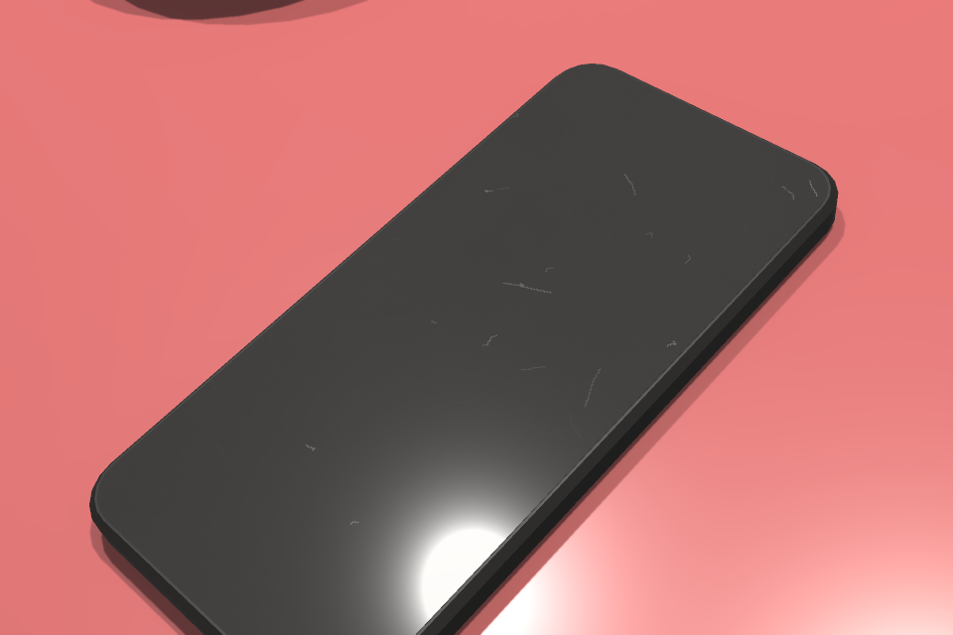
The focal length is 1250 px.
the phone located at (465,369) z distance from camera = 0.23 m
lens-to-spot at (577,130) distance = 0.26 m
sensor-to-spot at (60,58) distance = 0.31 m
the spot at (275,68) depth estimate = 0.30 m
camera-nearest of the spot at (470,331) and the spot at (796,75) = the spot at (470,331)
